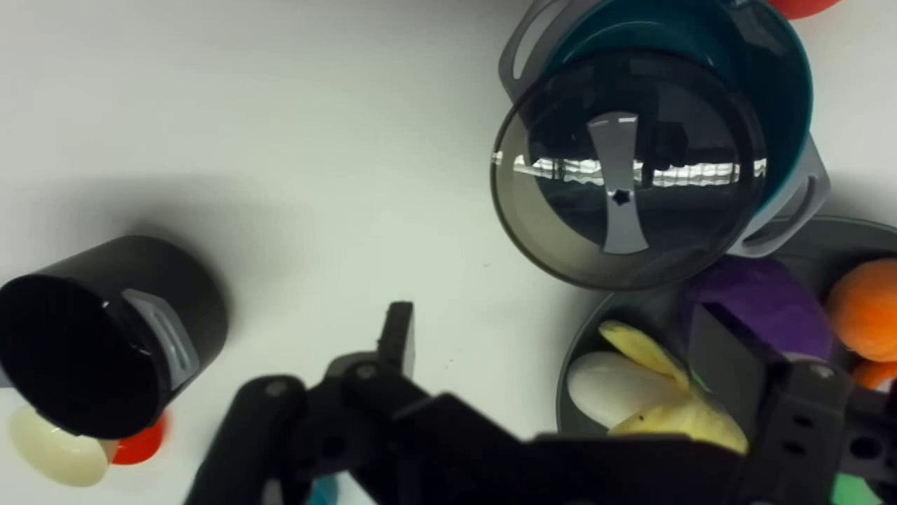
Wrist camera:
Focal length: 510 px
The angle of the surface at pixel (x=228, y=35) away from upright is 90°.
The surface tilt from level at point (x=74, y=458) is 7°.
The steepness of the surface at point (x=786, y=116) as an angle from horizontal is 65°.
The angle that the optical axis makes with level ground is 67°.
